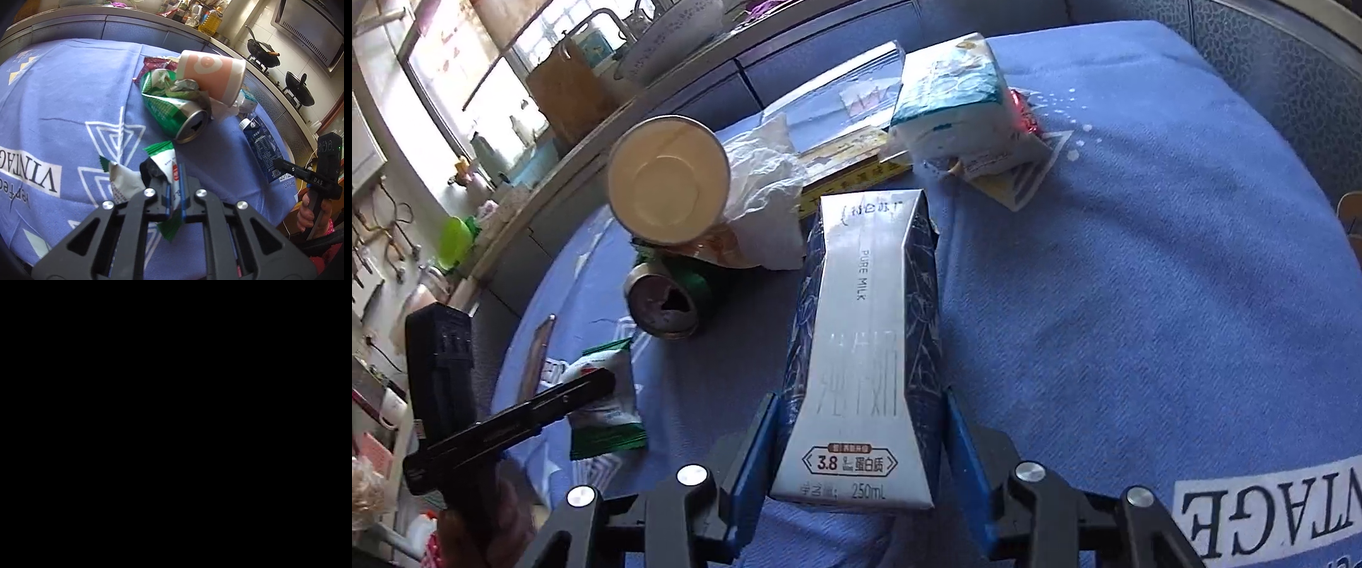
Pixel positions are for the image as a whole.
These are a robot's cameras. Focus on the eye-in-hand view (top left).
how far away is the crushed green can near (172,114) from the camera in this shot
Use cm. 14.8cm.
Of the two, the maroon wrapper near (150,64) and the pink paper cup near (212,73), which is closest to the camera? The pink paper cup.
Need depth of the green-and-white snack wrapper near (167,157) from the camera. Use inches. 4.6in.
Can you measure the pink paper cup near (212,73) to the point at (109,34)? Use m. 0.631m.
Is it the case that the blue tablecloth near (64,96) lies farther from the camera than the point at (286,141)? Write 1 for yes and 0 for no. 0
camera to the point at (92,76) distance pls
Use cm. 19.1cm.
